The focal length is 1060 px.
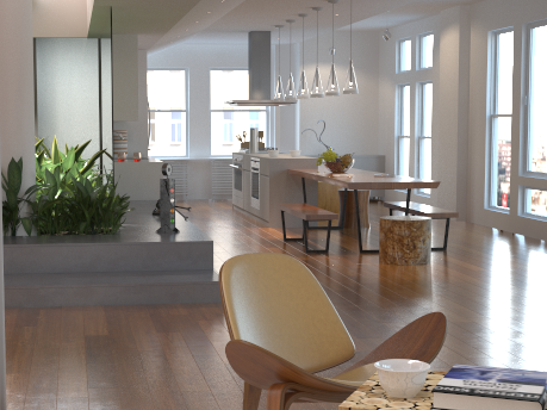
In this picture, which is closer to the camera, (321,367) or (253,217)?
(321,367)

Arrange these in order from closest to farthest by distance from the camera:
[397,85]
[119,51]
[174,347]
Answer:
1. [174,347]
2. [119,51]
3. [397,85]

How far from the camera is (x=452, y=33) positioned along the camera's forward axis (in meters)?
13.6

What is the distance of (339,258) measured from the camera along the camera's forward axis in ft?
32.4

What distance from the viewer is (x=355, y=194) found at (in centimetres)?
1019

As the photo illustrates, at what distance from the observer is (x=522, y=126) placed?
12.0m

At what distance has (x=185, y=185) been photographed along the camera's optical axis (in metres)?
17.3

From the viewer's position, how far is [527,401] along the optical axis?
2672 millimetres

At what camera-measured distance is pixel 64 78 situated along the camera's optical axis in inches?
494

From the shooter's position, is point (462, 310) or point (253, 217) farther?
point (253, 217)

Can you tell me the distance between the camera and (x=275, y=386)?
3.63 m

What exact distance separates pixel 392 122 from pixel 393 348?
1272 cm

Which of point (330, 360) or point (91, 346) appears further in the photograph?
point (91, 346)

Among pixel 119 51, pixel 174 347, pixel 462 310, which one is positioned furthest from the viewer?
pixel 119 51

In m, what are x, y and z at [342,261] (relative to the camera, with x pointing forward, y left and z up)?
(9.63, -0.62, -0.51)

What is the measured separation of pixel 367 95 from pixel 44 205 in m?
9.72

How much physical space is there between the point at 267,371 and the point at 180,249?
4.37 meters

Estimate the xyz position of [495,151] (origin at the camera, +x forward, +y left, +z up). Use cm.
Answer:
(1285, -265, 63)

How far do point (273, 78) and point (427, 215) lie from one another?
25.2 feet

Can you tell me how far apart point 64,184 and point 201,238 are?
1390mm

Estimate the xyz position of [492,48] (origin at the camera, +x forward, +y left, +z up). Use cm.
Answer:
(1284, -261, 187)

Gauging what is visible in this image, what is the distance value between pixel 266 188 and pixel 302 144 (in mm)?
4369

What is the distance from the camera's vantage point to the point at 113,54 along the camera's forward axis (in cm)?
1198
